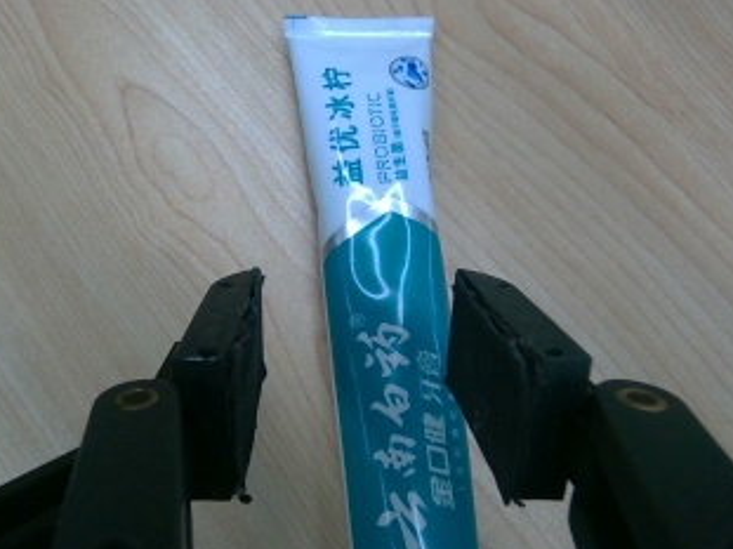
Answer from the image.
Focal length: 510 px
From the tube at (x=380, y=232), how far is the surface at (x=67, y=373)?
96 mm.

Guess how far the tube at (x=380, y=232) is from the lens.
135 mm.

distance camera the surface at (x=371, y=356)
127 mm.

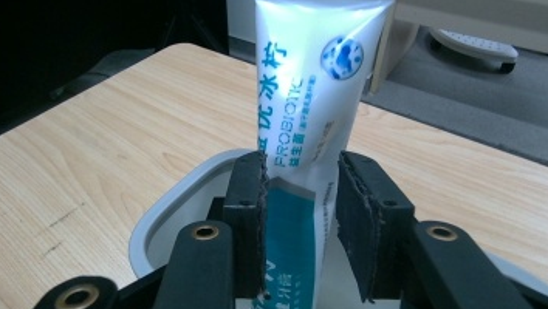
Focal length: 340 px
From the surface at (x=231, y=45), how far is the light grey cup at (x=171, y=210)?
1669 mm.

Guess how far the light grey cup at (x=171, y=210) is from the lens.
141 mm.

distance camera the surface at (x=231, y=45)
1700 mm.

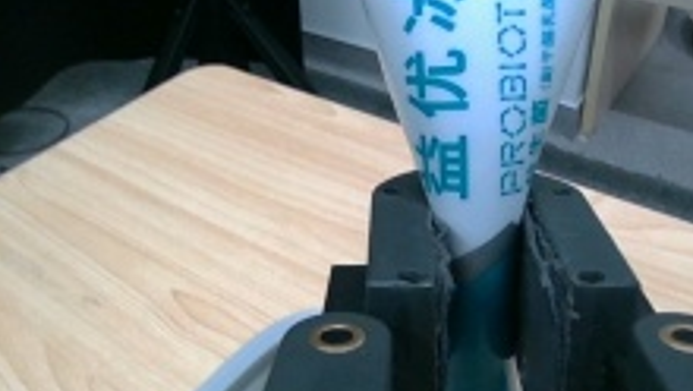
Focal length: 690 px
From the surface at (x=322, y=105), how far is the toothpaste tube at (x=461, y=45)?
398 mm.

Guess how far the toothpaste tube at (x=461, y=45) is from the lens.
78 mm.

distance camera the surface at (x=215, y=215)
390 mm.

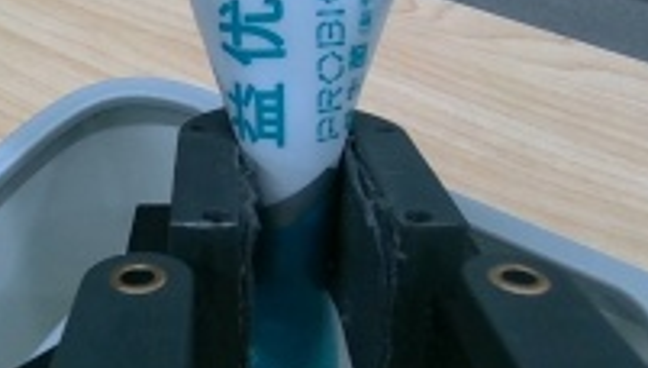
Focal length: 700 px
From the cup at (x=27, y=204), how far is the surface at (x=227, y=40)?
74 mm.

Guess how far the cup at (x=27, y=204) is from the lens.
133 mm.

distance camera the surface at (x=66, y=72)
305 mm.

